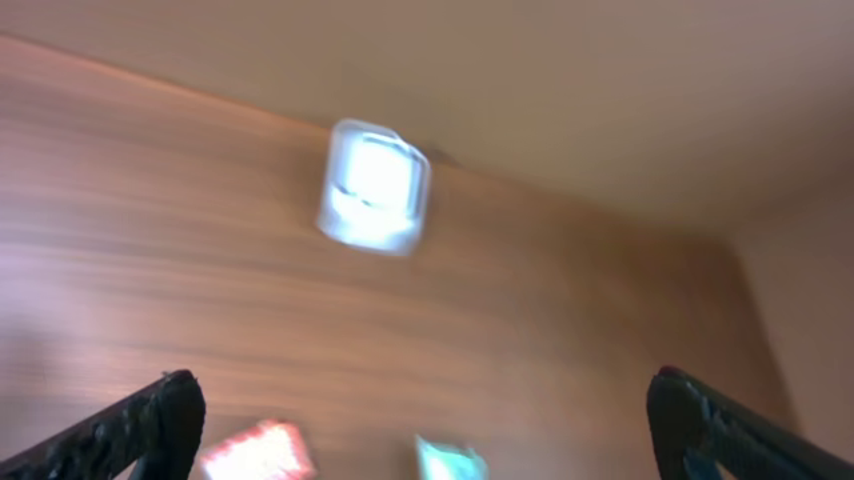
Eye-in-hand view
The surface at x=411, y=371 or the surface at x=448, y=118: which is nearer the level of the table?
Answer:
the surface at x=411, y=371
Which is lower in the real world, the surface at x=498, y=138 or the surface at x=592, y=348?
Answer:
the surface at x=592, y=348
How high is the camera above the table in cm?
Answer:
approx. 49.1 cm
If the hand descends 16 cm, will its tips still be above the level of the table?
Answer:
yes
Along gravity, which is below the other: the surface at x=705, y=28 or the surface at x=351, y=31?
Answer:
the surface at x=351, y=31
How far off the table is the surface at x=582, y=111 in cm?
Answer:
approx. 16.9 cm
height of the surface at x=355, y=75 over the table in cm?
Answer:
approx. 11.0 cm
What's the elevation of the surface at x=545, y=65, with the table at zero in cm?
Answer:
approx. 21.5 cm
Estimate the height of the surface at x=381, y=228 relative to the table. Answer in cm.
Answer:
approx. 4.8 cm
